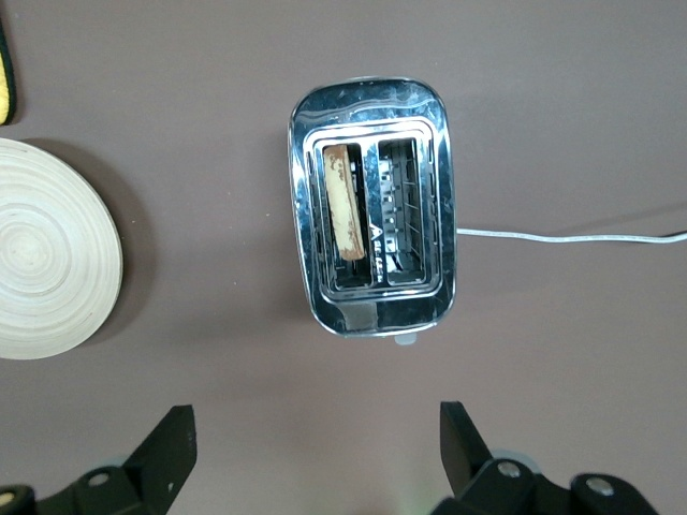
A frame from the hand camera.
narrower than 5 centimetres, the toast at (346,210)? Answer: yes
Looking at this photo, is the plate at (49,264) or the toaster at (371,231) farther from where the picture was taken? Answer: the plate
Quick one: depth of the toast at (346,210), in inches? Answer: around 13.8 inches
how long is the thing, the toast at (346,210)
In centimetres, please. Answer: around 10.2 centimetres
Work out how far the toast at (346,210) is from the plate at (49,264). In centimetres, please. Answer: around 48.3 centimetres
